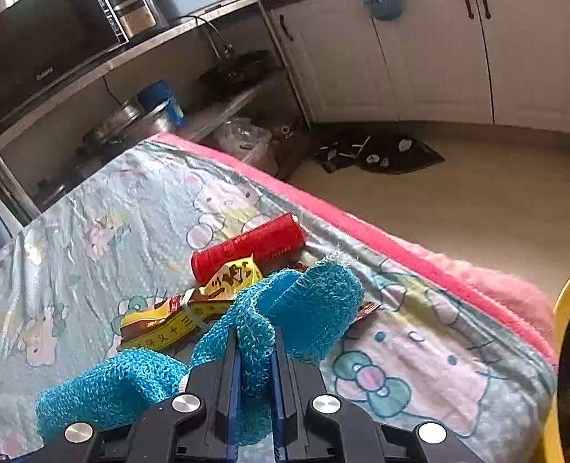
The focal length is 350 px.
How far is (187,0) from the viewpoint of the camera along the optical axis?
1.03 m

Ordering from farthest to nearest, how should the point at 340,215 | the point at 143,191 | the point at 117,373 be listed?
1. the point at 143,191
2. the point at 340,215
3. the point at 117,373

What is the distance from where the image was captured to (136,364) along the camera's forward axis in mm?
125

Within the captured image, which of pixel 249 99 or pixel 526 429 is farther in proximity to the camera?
pixel 249 99

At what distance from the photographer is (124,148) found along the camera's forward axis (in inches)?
36.78

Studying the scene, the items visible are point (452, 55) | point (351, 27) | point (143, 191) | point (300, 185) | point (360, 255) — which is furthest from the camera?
point (300, 185)

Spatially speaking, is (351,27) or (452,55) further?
(351,27)

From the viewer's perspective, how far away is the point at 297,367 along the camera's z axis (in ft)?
0.30

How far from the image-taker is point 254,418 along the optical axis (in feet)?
0.34

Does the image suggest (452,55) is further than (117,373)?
Yes

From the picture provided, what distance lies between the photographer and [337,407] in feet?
0.24

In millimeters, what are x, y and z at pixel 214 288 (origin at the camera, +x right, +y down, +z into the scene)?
(-51, 41, 244)

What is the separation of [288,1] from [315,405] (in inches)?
58.99

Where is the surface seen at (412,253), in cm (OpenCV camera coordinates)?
(9.4, 1.5, 24.1)

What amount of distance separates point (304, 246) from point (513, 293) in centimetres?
16.4

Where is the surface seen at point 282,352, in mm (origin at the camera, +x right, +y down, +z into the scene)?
(0, 35, 96)

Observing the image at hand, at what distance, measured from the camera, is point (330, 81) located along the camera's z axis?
1.41m

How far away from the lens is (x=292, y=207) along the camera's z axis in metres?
0.32

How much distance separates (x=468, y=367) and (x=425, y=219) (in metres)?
0.98

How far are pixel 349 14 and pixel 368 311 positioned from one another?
4.269 feet

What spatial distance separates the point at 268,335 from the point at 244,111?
4.923ft

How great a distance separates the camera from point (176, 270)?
30.7 cm

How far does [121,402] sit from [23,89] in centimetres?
85.6
